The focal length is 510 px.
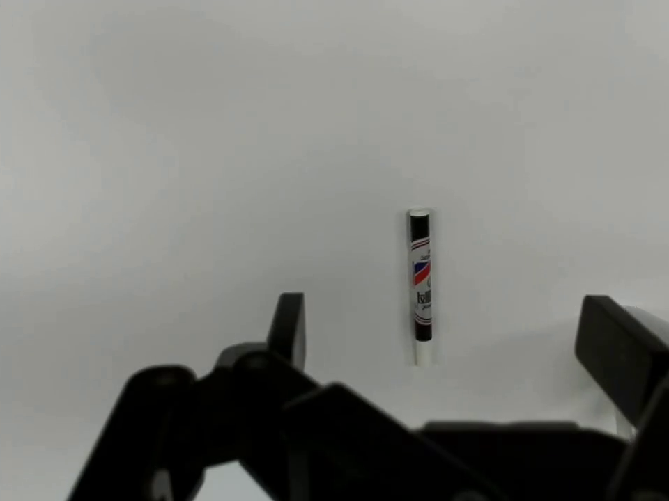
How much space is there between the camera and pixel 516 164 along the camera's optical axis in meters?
0.422

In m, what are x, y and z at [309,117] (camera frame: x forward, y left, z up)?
(0.407, 0.019, 0.105)

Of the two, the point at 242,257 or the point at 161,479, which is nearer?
the point at 161,479

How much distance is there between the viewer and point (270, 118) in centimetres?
40.6

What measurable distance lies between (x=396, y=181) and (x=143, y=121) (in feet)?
0.674

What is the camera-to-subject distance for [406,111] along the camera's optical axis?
408mm

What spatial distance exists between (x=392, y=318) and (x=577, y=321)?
171 millimetres

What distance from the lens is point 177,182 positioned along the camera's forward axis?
1.371 feet

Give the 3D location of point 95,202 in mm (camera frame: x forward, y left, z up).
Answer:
(421, 194, 39)

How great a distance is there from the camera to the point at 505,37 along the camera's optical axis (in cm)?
39.4

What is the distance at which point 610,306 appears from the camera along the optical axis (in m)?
0.144

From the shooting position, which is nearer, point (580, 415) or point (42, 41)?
point (42, 41)

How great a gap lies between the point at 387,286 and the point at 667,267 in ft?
0.830

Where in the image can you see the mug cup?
(666, 330)

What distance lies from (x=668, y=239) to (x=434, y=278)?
0.210 m

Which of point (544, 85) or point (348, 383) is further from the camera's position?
point (348, 383)

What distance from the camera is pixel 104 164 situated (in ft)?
1.353

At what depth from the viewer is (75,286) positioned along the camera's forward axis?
1.444ft
